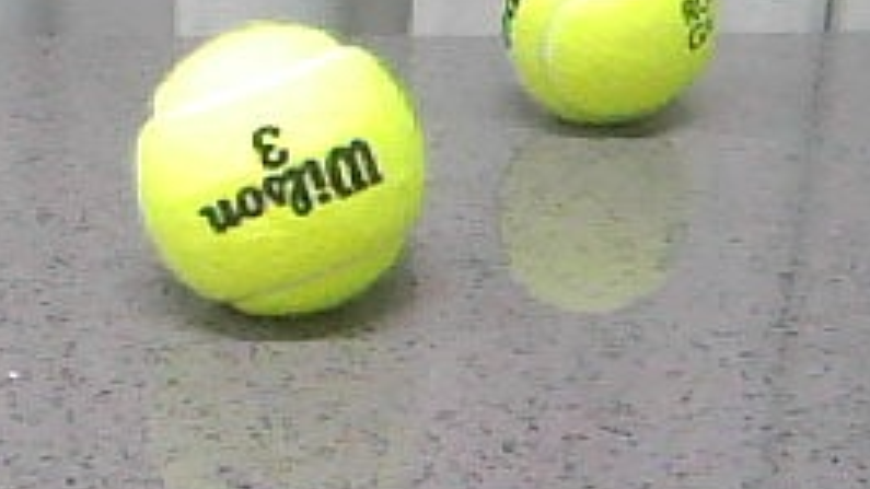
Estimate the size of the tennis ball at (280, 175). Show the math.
True size ≈ 6.7 cm
Endpoints: (280, 24), (280, 313)
Apparent size = 313 − 24 = 289 px
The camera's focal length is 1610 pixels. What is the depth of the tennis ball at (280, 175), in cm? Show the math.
Distance from the camera = focal length × true size / apparent size = 1610 × 6.7 / 289 = 37.3 cm
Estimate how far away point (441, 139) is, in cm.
52.2
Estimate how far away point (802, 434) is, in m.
0.328
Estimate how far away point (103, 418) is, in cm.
34.5
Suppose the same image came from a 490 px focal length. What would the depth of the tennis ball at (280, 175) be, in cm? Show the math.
Distance from the camera = focal length × true size / apparent size = 490 × 6.7 / 289 = 11.4 cm
